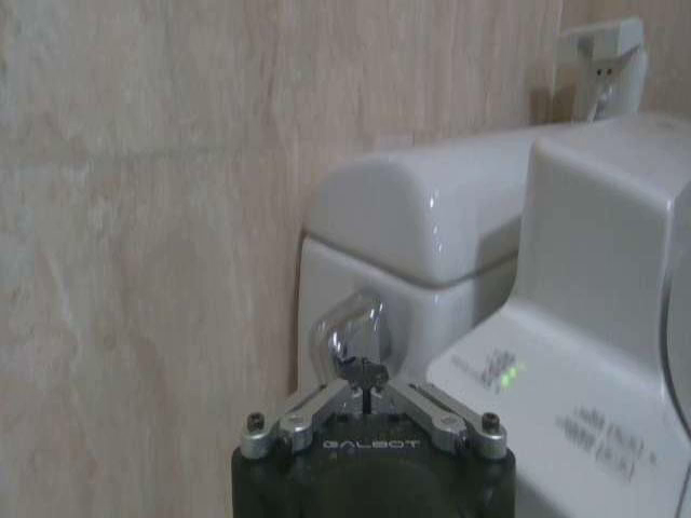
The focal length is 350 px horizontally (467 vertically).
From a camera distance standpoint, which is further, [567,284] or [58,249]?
[58,249]

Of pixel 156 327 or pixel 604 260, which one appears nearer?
pixel 604 260

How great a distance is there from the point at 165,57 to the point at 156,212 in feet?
0.279

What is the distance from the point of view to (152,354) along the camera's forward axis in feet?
0.921

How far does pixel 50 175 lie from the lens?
0.732 ft

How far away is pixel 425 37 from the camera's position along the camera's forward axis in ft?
1.453

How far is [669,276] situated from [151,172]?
0.314m

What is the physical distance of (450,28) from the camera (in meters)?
0.479

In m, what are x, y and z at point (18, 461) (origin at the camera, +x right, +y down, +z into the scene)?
(-0.213, 0.096, 0.226)

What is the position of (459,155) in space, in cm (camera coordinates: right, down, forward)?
(8.4, -6.2, 26.7)

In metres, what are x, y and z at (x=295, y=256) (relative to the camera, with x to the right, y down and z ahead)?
(-0.055, -0.006, 0.358)

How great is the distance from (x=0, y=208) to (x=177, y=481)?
0.640 ft

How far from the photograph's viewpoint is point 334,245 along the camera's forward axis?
0.295 metres

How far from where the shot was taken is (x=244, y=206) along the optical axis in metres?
0.314

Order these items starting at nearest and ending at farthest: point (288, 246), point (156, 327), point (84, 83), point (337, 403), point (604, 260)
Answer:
point (337, 403)
point (604, 260)
point (84, 83)
point (156, 327)
point (288, 246)

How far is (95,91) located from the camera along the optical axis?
0.230 metres

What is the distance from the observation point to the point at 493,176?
0.267m

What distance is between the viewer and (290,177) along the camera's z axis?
342mm

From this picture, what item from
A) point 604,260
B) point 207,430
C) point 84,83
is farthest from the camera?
point 207,430

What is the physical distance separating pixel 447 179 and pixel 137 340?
9.89 inches

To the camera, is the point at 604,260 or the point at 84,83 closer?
the point at 604,260

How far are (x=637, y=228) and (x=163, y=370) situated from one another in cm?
32.1

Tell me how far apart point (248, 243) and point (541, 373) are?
0.247 metres
